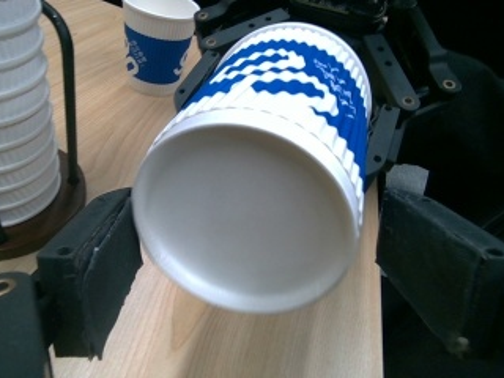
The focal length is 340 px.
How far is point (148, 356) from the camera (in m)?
0.191
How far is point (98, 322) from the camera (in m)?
0.072
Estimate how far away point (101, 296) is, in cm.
7.3
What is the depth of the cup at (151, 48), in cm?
35.1
